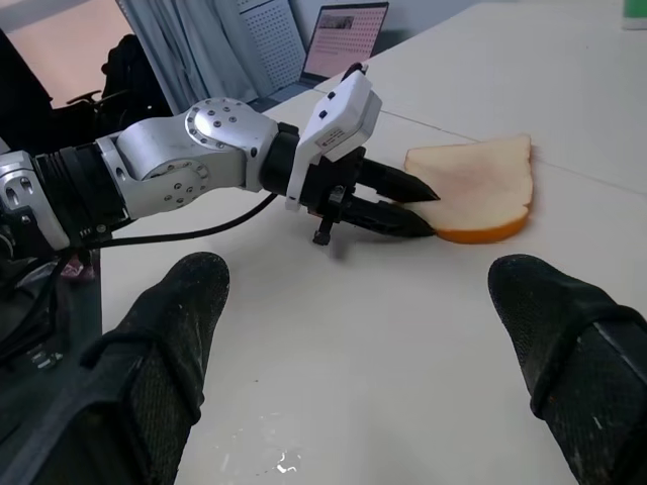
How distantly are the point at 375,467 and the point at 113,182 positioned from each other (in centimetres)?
23.6

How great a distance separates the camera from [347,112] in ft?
0.78

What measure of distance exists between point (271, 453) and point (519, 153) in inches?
12.09

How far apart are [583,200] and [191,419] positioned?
1.001 ft

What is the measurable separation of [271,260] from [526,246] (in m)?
0.19

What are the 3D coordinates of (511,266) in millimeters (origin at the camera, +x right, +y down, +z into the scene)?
(45, 5, 95)

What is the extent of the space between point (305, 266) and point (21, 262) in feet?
0.65

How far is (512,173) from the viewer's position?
1.081 feet

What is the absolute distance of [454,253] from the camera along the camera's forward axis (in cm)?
28.4

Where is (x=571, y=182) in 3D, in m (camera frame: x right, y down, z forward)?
(0.190, -0.048, 0.303)

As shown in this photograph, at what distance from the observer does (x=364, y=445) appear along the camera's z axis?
0.679ft

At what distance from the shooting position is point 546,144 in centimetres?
34.7

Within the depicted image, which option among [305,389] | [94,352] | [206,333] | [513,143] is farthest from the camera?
[513,143]

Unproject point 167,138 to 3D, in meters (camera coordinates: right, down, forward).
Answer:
(-0.106, -0.073, 0.272)

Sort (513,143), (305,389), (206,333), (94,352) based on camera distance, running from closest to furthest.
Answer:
(94,352)
(206,333)
(305,389)
(513,143)

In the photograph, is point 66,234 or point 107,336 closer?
point 107,336

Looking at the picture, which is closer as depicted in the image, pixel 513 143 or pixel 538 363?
pixel 538 363

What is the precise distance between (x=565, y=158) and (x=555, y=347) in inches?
12.26

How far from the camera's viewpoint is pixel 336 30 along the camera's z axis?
1.10 metres

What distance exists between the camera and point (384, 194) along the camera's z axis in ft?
1.07

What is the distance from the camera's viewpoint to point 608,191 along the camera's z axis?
28.5 cm

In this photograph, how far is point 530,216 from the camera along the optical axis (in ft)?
0.95

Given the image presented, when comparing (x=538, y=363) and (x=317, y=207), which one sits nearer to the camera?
(x=538, y=363)
